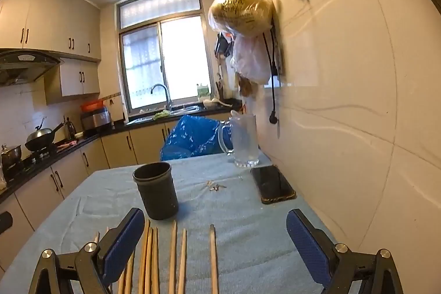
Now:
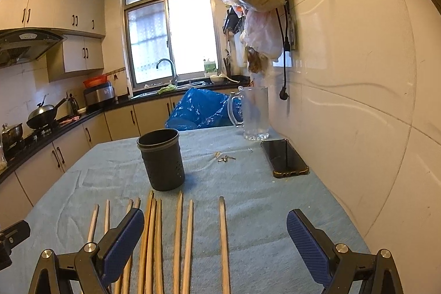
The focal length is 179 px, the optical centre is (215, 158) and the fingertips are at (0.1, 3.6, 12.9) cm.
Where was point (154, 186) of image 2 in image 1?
[150, 216]
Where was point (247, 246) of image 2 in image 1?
[235, 269]
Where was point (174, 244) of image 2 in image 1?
[169, 268]
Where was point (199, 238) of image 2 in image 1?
[192, 263]
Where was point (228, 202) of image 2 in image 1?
[219, 229]
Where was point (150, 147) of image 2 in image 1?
[145, 181]
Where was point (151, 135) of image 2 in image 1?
[145, 168]
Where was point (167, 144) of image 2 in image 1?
[161, 177]
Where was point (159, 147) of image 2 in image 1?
[153, 181]
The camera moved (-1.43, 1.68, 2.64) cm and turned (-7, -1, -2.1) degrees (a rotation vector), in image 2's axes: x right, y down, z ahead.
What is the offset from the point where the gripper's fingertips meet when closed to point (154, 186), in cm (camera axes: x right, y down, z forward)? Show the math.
Same point in image 1: (150, 216)
Lens distortion: small
Corrected for the turn = (150, 216) rotated by (7, 1, 2.1) degrees = (154, 190)
Shift in y = 190 - 186 = 4 px, too small to triangulate
Depth by eye ≈ 33.9 cm
Right of the camera ≈ -12.2 cm
Down from the camera ≈ 5.6 cm
Offset = (right, down, depth) - fingertips = (-12.2, 5.6, 33.9) - (0.1, 3.6, 12.9) = (-12.3, 2.0, 21.0) cm
Between the fingers? no
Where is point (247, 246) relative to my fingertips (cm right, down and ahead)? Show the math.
Same point in image 1: (235, 269)
Lens distortion: large, but it mostly cancels out here
Corrected for the turn = (235, 269) rotated by (7, 1, 2.1) degrees = (233, 242)
Shift in x = 233 - 247 = -14 px
Pixels from centre = 233 - 215 = 18 px
Depth = (focal length × move right - pixels from centre × move ahead) / shift = (179 × (-1.43) - 18 × 2.64) / (-14) = (-255.97 - 47.52) / (-14) = -303.49 / (-14) = 21.7 cm
Right of the camera ≈ 4.3 cm
Down from the camera ≈ 11.9 cm
Offset = (right, down, depth) - fingertips = (4.3, 11.9, 21.7) - (0.1, 3.6, 12.9) = (4.2, 8.3, 8.8) cm
Between the fingers? no
